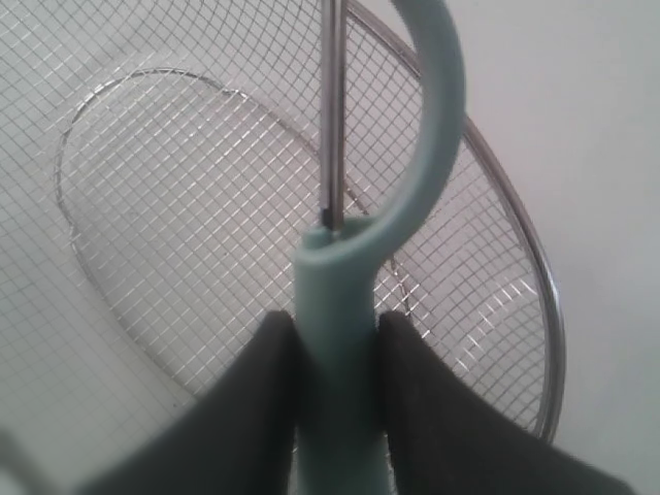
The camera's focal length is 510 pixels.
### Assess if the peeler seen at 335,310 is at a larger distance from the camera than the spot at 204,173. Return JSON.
{"value": false}

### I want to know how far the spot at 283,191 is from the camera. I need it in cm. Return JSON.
{"value_cm": 26.0}

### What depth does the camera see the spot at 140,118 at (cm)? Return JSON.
{"value_cm": 26.4}

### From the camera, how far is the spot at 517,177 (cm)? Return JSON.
{"value_cm": 26.2}

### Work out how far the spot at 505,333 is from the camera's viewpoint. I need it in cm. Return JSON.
{"value_cm": 25.3}

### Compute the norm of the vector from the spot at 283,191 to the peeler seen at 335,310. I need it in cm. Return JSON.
{"value_cm": 16.4}

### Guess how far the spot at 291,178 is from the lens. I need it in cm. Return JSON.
{"value_cm": 26.0}

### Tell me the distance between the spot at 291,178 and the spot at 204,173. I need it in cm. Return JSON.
{"value_cm": 4.4}

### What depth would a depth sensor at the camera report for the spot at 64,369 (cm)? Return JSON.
{"value_cm": 24.8}

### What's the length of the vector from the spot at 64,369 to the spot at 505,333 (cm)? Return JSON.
{"value_cm": 21.6}

